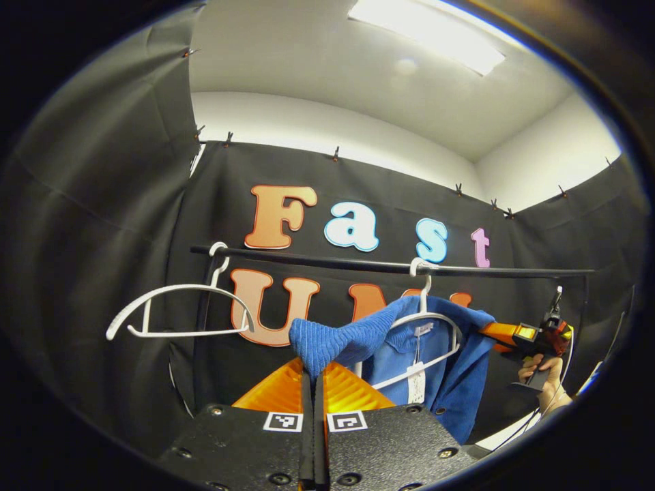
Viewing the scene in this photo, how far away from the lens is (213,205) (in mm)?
804

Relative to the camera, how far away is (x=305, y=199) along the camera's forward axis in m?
0.88

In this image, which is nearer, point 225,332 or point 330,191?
point 225,332

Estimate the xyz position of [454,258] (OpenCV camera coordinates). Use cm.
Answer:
(60.5, 7.0, 91.5)

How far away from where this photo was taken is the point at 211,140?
37.32 inches

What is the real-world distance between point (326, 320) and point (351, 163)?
83.3 cm

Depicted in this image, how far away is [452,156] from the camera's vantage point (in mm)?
2096

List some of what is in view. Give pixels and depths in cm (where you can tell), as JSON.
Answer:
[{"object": "blue corduroy shirt", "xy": [458, 382]}, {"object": "empty white hanger", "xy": [179, 310]}, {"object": "black rail", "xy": [357, 262], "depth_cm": 31.6}]

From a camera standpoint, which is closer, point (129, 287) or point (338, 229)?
point (129, 287)

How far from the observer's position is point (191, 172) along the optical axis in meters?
0.85

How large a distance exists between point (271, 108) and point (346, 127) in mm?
771

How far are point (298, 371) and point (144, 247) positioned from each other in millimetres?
727

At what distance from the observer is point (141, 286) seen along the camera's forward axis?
0.51 m

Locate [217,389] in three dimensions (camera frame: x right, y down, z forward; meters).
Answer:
(-0.416, 0.640, 0.589)

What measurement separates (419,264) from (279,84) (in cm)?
240.5

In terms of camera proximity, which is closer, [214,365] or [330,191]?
[214,365]

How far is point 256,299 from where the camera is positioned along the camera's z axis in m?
0.69

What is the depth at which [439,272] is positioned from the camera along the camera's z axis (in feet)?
0.97
